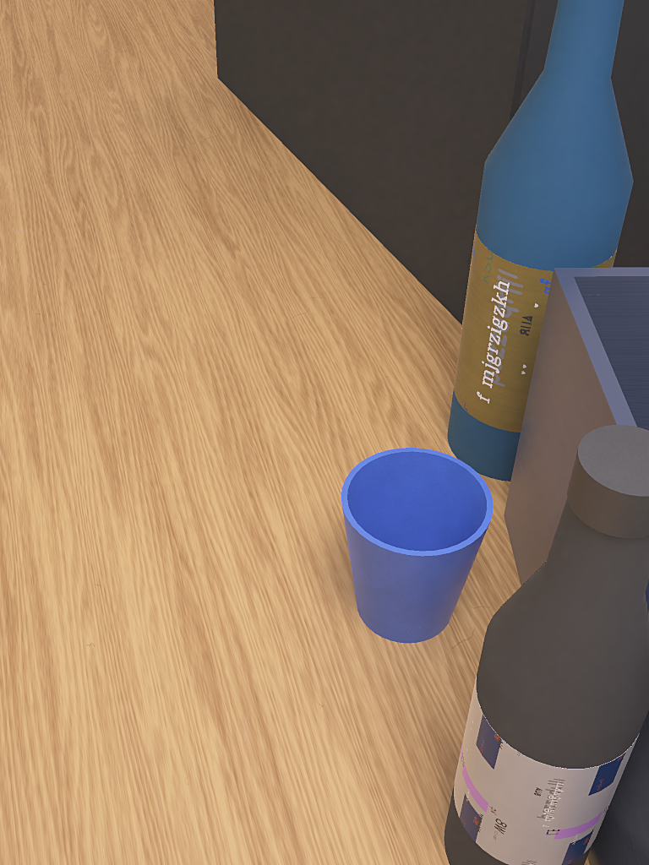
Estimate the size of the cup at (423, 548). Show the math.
Actual size ≈ 9.8 cm
Endpoints: (409, 447), (436, 634)
Size in the image = √((436 - 409)² + (634 - 447)²) = 189 px
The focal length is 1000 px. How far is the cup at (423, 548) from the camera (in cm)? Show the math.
Distance = focal length × actual size / size in the image = 1000 × 9.8 / 189 = 51.9 cm
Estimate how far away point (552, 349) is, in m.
0.481
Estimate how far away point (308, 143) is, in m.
0.896
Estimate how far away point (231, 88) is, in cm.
103.5
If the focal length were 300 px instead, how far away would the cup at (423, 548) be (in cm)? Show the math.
Distance = focal length × actual size / size in the image = 300 × 9.8 / 189 = 15.6 cm
